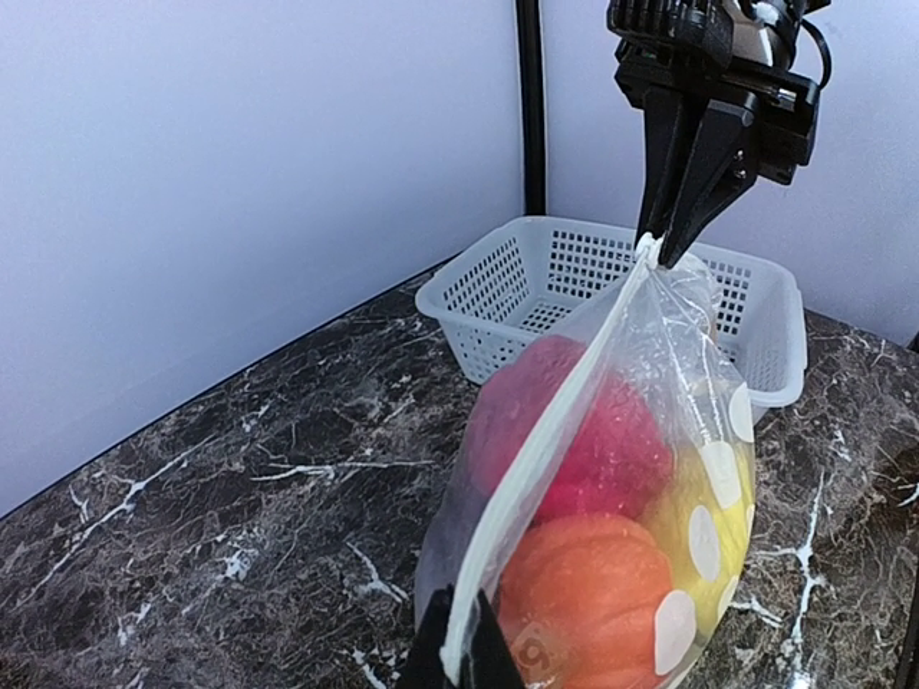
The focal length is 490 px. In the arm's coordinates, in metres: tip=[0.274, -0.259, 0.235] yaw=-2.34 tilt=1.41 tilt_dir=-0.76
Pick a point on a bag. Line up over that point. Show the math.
Bag: pixel (595, 513)
Where the gripper would land: (459, 607)
Error right in the picture ≈ 0.045 m
Error up in the picture ≈ 0.057 m
Picture right, in the arm's axes = (cos(yaw), sin(yaw)) = (cos(-2.34), sin(-2.34)) = (-0.696, -0.718)
Picture up, in the arm's axes = (-sin(yaw), cos(yaw)) = (0.718, -0.696)
Move = error right * picture right + error up * picture up = 0.045 * (-0.696, -0.718) + 0.057 * (0.718, -0.696) = (0.010, -0.072) m
New position = tip + move = (0.274, -0.259) + (0.010, -0.072) = (0.284, -0.331) m
Length of the move = sqrt(0.010^2 + (-0.072)^2) = 0.073 m
Lined up already (within 0.02 m)? 0.073 >= 0.02, so no
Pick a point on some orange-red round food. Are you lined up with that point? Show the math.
Orange-red round food: pixel (589, 577)
Where the gripper would land: (459, 607)
Error right in the picture ≈ 0.038 m
Error up in the picture ≈ 0.027 m
Picture right, in the arm's axes = (cos(yaw), sin(yaw)) = (cos(-2.34), sin(-2.34)) = (-0.696, -0.718)
Picture up, in the arm's axes = (-sin(yaw), cos(yaw)) = (0.718, -0.696)
Move = error right * picture right + error up * picture up = 0.038 * (-0.696, -0.718) + 0.027 * (0.718, -0.696) = (-0.007, -0.046) m
New position = tip + move = (0.274, -0.259) + (-0.007, -0.046) = (0.267, -0.305) m
Length of the move = sqrt((-0.007)^2 + (-0.046)^2) = 0.047 m
Lined up (within 0.02 m)? 0.047 >= 0.02, so no
